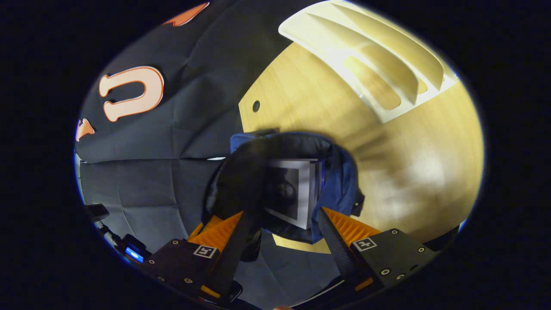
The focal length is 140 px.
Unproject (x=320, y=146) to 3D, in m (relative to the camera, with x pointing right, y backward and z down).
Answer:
(0.097, -0.291, -0.031)

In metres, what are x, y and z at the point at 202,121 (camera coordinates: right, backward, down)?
(-0.367, -0.583, -0.205)

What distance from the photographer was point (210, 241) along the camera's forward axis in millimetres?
83

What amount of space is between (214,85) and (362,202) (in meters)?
0.636

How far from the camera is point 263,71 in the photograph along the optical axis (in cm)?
47.0

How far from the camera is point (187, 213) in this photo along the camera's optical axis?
2.168ft

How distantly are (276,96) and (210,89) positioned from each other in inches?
10.69

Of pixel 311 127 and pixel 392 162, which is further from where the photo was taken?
pixel 311 127

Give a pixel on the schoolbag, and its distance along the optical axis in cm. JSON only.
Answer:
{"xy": [340, 181], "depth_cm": 24.4}

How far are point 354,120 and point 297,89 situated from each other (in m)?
0.207

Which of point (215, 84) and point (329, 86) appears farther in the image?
point (215, 84)

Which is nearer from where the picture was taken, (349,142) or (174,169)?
(349,142)

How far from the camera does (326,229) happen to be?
0.371 ft

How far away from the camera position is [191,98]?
421 millimetres

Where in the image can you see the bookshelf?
(379, 64)

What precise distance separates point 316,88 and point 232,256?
408 mm

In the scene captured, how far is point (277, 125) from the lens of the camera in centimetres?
44.6

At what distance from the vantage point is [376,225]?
212mm

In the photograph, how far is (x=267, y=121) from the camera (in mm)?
488
